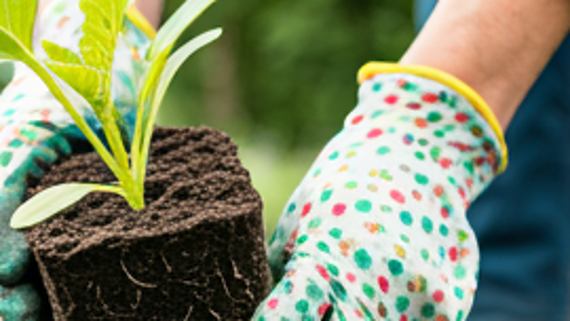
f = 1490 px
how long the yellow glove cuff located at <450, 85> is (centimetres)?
That's around 7.0 cm.
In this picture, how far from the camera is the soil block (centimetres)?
Its depth is about 61.5 cm.
